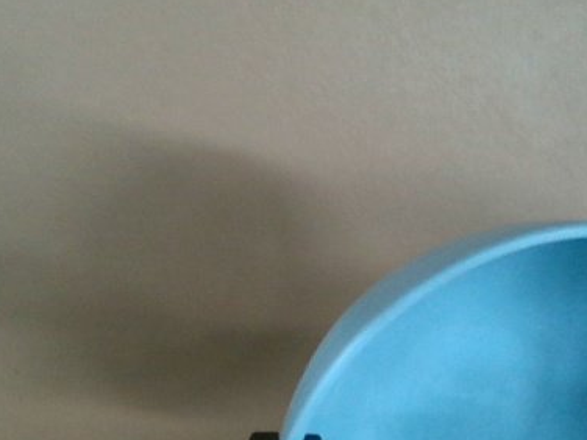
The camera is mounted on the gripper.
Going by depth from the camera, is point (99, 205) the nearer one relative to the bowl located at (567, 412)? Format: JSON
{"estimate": false}

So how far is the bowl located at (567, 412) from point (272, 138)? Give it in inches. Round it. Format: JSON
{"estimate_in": 7}

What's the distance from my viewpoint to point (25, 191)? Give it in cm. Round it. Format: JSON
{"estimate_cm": 27}

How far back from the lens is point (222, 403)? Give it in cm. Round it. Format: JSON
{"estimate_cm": 31}

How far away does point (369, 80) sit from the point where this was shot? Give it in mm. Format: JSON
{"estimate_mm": 285}

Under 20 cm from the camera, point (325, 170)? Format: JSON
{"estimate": false}

